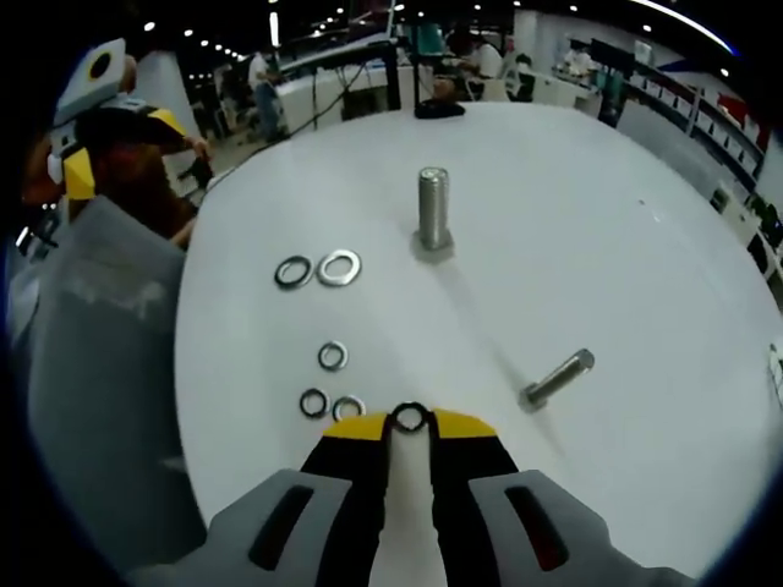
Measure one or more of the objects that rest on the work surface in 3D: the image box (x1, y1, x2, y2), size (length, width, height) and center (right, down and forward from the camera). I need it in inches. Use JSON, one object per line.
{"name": "silver metal bolt", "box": [521, 349, 595, 410], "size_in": [0.5, 0.4, 2.4], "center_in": [2.9, 1.7, 3.9]}

